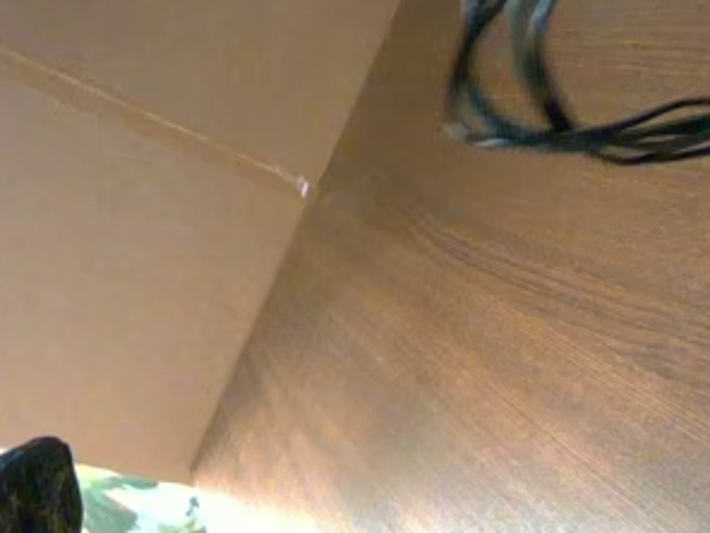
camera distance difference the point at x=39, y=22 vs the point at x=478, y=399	0.335 m
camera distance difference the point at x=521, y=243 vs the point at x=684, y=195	0.130 m
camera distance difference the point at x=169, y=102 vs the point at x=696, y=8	0.456 m
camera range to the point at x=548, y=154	0.551 m
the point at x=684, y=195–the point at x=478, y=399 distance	0.197 m
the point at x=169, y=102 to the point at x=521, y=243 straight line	0.525 m
